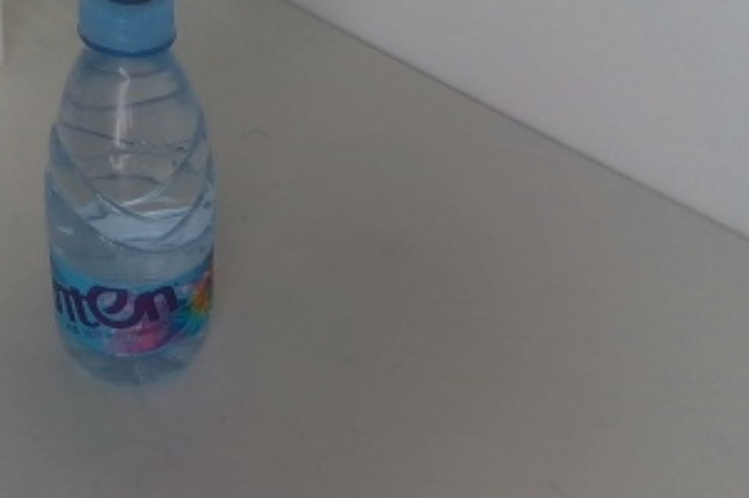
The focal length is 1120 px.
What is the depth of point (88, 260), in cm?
42.2
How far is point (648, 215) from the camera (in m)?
0.593
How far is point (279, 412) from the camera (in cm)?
46.9
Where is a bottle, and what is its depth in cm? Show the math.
Pixel: (130, 180)
Endpoints: (46, 176), (212, 176)
Span in pixels = 212 − 46 = 166 px
True span ≈ 6.2 cm
Depth = focal length × true span ÷ span in pixels = 1120 × 6.2 ÷ 166 = 41.8 cm
